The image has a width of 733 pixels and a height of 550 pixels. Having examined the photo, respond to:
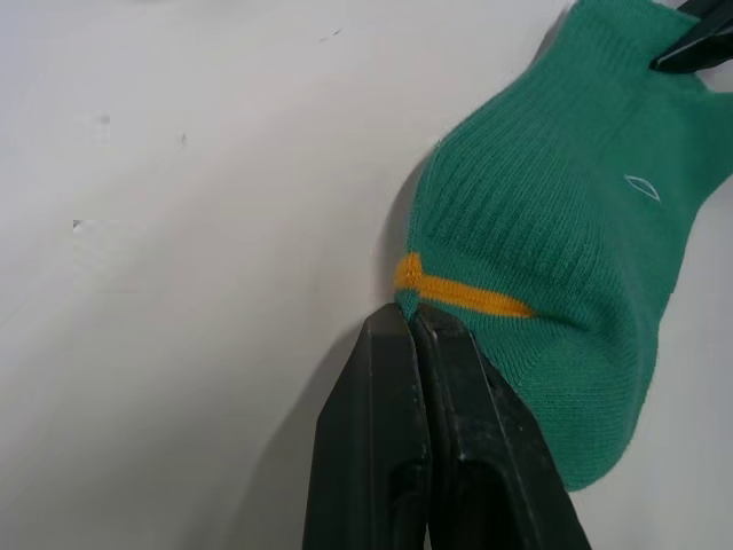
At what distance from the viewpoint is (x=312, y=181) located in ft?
0.362

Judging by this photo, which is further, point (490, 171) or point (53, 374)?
point (490, 171)

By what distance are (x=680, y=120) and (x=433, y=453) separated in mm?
156

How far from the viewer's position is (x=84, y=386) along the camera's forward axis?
0.080m

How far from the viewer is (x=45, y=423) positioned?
76 mm

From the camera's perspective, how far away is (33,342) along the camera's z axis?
3.19 inches

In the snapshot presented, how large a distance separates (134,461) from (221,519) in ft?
0.059

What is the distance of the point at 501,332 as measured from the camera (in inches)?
3.98

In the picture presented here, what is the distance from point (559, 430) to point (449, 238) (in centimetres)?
4.7

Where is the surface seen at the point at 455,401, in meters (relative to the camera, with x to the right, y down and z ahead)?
(0.013, 0.018, 0.063)

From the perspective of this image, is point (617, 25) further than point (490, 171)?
Yes

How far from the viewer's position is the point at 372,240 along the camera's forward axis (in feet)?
0.345

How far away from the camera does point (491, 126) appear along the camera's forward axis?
120mm

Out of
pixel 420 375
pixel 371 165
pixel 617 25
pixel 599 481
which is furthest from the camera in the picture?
pixel 617 25

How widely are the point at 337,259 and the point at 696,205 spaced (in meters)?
0.125

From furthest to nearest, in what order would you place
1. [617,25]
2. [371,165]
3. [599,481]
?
1. [617,25]
2. [371,165]
3. [599,481]

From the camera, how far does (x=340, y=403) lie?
0.066 metres

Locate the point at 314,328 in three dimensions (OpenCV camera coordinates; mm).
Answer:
(-11, 11, 95)

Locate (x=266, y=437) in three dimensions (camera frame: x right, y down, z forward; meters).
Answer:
(-0.018, 0.030, 0.084)

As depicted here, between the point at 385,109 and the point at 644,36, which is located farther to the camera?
the point at 644,36

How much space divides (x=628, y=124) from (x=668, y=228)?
3.8cm

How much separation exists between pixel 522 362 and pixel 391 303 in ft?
0.101

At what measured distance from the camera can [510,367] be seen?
9.6cm
